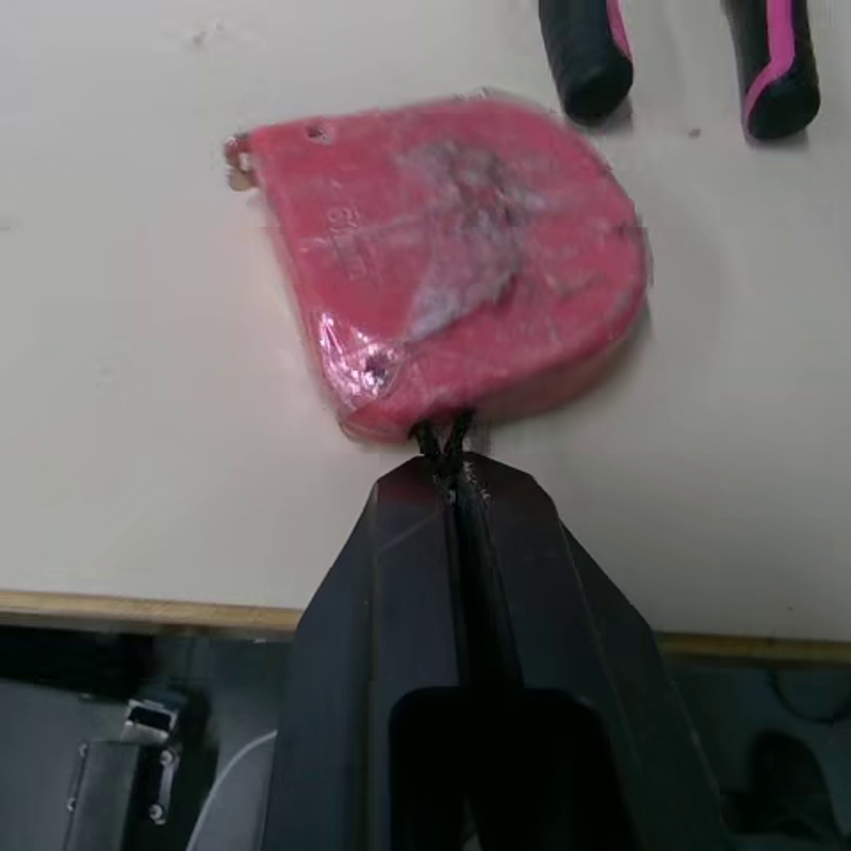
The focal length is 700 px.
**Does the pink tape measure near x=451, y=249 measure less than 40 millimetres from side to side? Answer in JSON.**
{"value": false}

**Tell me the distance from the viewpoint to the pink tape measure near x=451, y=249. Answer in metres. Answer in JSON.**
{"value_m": 0.103}

